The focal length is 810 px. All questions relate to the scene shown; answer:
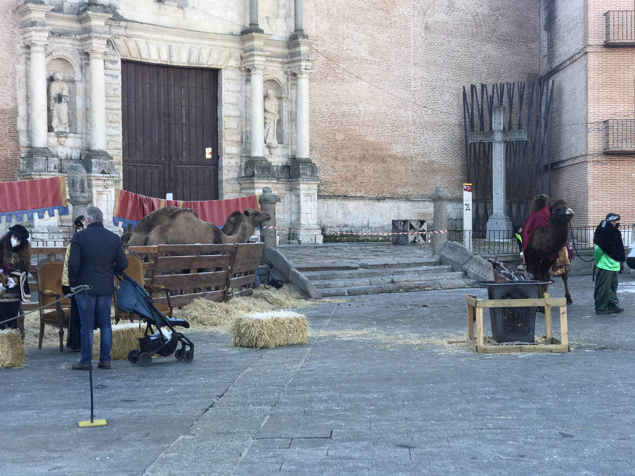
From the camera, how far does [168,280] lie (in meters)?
12.7

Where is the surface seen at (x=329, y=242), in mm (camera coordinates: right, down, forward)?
(373, 132, 25641)

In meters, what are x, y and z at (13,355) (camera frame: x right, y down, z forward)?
(-3.12, 1.21, 8.32)

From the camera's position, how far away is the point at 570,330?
1095cm

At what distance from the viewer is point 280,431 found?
5664mm

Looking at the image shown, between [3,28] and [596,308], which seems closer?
[596,308]

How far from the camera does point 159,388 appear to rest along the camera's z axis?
725 centimetres

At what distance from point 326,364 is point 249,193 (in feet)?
53.7

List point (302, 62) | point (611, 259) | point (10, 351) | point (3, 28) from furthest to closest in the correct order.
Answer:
point (302, 62) > point (3, 28) > point (611, 259) > point (10, 351)

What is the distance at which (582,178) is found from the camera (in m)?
27.4

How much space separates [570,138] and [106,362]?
23.5 meters

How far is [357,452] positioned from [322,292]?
11.8 meters

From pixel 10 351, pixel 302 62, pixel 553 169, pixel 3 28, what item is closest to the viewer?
pixel 10 351

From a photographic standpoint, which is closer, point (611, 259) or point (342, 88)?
point (611, 259)

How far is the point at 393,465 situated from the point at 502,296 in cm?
476

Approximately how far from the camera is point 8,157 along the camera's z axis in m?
21.0

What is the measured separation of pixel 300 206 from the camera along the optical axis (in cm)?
2467

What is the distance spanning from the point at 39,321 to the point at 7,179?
33.8ft

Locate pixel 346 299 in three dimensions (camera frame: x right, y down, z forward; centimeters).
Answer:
(58, 124, 1641)

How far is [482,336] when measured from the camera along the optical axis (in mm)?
9227

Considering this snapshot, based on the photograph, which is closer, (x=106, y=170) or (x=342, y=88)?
(x=106, y=170)

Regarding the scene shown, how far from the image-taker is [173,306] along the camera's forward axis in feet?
41.4

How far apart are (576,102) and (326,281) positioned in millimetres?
14467
